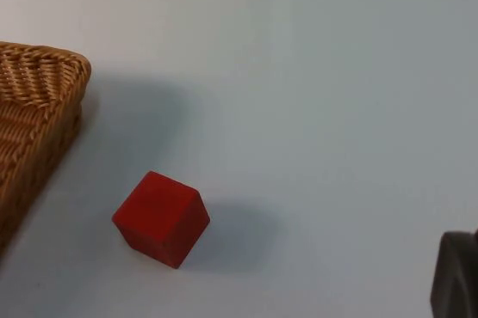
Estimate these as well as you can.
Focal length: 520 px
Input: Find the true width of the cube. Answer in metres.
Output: 0.065
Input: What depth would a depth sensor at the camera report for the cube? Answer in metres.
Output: 0.394
